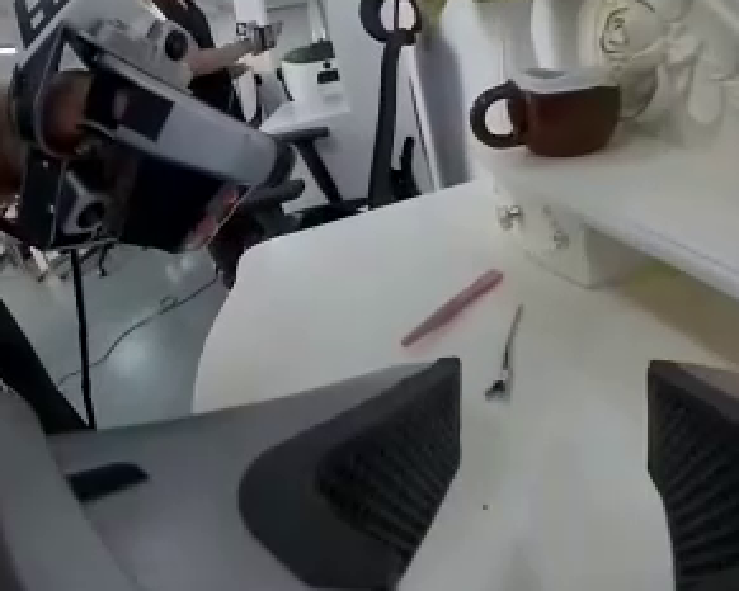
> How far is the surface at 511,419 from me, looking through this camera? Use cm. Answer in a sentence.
From the lens, the surface at 511,419 is about 21.5 cm away.
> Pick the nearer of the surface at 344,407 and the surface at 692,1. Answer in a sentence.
Of the surface at 344,407 and the surface at 692,1, nearest the camera position is the surface at 344,407.
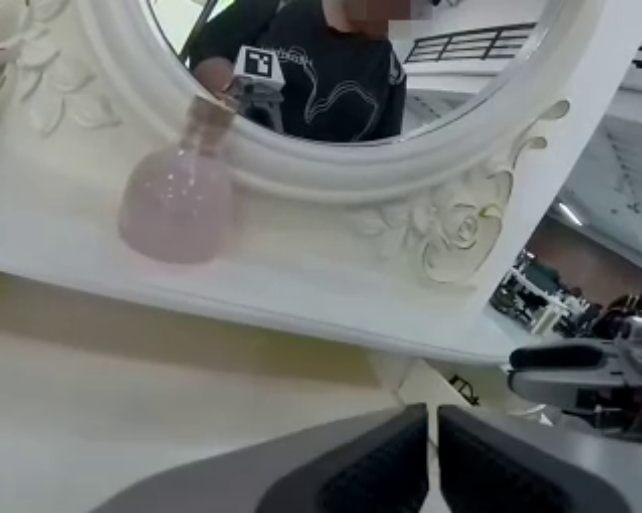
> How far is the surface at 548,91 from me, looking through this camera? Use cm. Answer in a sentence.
From the lens, the surface at 548,91 is about 26.9 cm away.
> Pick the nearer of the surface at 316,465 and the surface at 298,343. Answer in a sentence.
Of the surface at 316,465 and the surface at 298,343, nearest the camera position is the surface at 316,465.
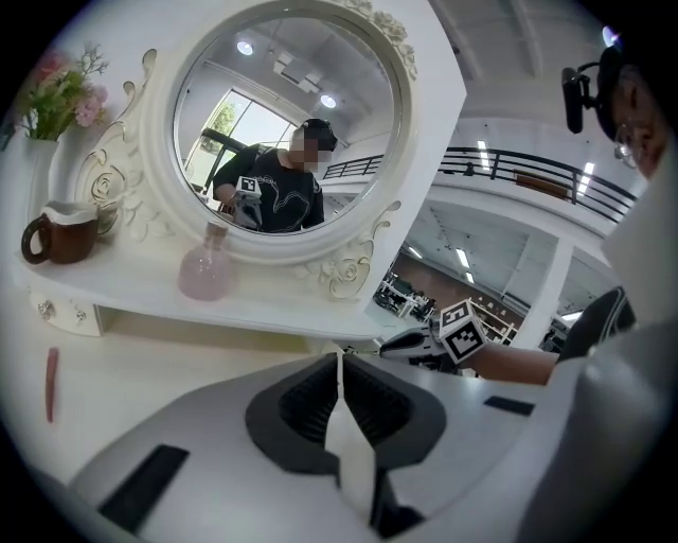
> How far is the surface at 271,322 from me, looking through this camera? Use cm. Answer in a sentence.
From the lens, the surface at 271,322 is about 23.0 cm away.
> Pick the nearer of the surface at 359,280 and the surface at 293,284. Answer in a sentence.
Of the surface at 359,280 and the surface at 293,284, nearest the camera position is the surface at 293,284.
